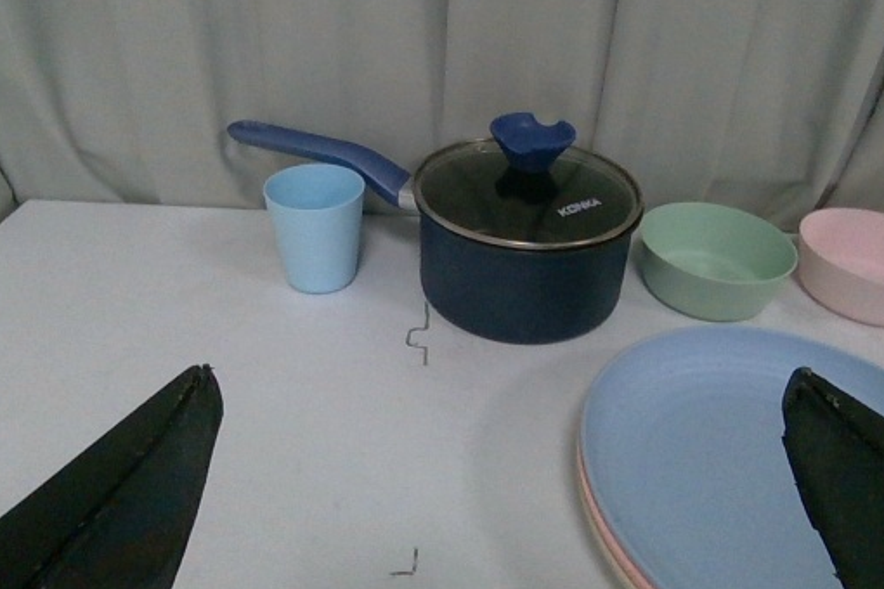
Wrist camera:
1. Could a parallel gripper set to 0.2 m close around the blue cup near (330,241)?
yes
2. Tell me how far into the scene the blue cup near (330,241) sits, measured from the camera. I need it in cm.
Its depth is about 52.0 cm.
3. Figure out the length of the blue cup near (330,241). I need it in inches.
It's about 4.0 in long.
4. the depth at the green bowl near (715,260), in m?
It's 0.592 m away.
